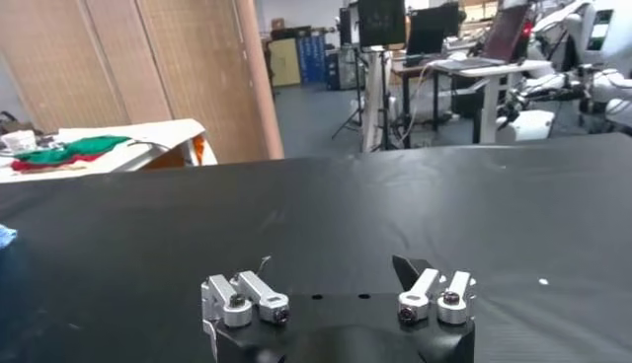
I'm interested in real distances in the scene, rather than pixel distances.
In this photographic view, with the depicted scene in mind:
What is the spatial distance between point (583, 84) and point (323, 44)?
568.8cm

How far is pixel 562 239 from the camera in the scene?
1.161 ft

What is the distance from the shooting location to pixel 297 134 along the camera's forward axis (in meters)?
3.88

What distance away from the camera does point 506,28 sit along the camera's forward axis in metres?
1.54

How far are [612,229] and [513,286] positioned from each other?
16.0cm

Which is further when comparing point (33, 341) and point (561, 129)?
point (561, 129)

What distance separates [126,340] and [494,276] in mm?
363

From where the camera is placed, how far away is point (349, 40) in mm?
2973

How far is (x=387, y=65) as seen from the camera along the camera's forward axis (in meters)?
2.25

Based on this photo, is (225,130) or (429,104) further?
(429,104)

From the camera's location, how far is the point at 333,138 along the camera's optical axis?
3.54 meters

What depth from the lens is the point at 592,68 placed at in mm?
1190

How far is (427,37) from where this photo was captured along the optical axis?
2.95 metres

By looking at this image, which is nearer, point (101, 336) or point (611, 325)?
point (611, 325)

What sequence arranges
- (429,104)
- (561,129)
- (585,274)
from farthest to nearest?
(429,104)
(561,129)
(585,274)

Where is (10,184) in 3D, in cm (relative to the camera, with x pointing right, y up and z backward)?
(-77.8, 0.4, -81.5)

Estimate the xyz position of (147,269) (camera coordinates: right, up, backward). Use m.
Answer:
(-0.216, -0.106, -0.409)

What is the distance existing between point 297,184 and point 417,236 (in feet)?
0.82

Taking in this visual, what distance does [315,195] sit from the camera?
1.749 ft

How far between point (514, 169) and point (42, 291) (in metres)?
0.69

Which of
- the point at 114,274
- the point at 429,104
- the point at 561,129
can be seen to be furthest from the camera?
the point at 429,104

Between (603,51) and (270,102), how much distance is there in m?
1.51

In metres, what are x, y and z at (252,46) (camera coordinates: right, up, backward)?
(-0.321, 0.685, -1.585)
